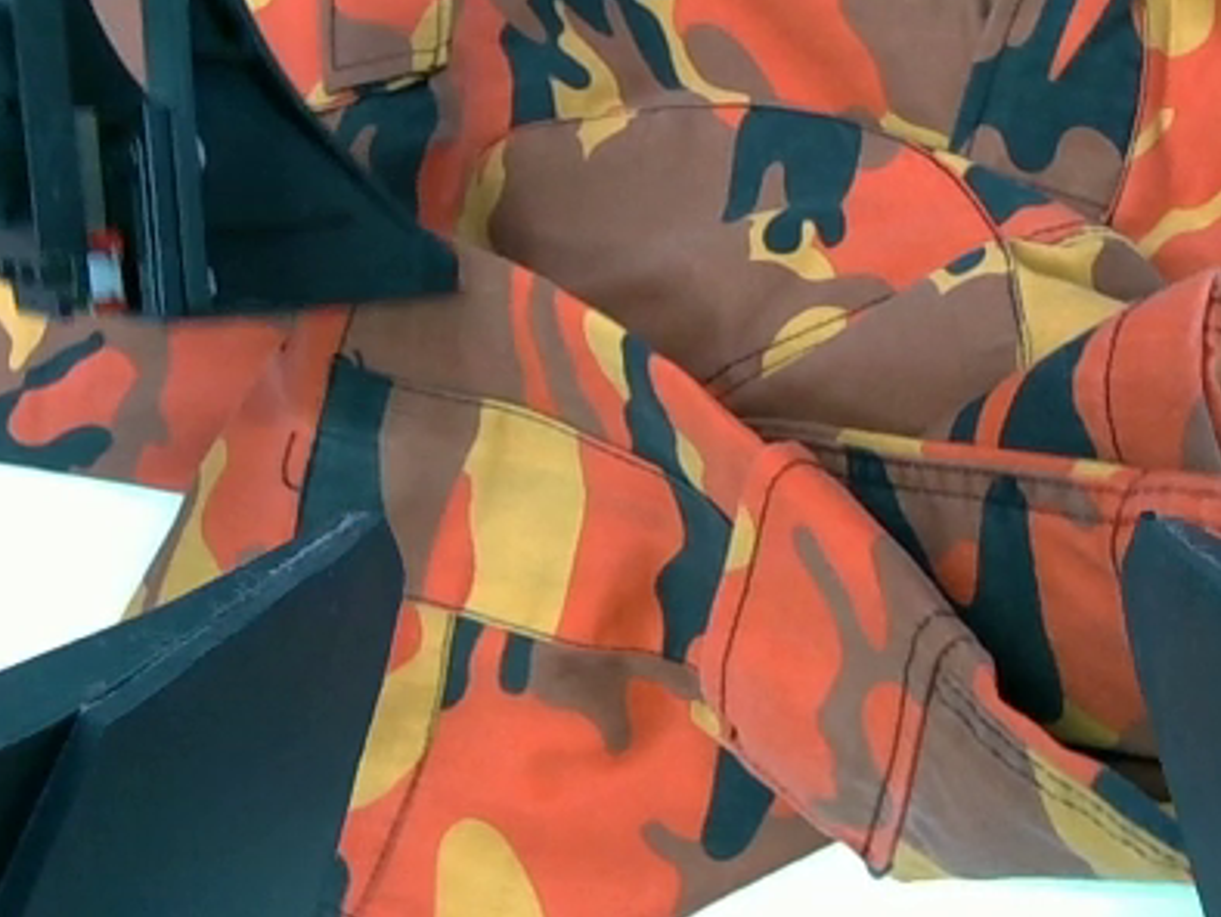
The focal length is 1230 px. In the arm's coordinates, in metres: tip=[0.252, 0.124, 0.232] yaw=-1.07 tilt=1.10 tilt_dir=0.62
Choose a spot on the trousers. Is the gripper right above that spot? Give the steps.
Trousers: at (949, 317)
Going straight down, the gripper lands at: (884, 594)
Error right in the picture ~ 0.012 m
Error up in the picture ~ 0.072 m
Picture right, in the arm's axes = (cos(yaw), sin(yaw)) = (cos(-1.07), sin(-1.07)) = (0.480, -0.877)
Picture up, in the arm's axes = (-sin(yaw), cos(yaw)) = (0.877, 0.480)
Move = error right * picture right + error up * picture up = 0.012 * (0.480, -0.877) + 0.072 * (0.877, 0.480) = (0.069, 0.024) m
Goal = tip + move = (0.252, 0.124) + (0.069, 0.024) = (0.321, 0.148) m
Length of the move = sqrt(0.069**2 + 0.024**2) = 0.073 m
Lined up (within 0.02 m)? 0.073 >= 0.02, so no
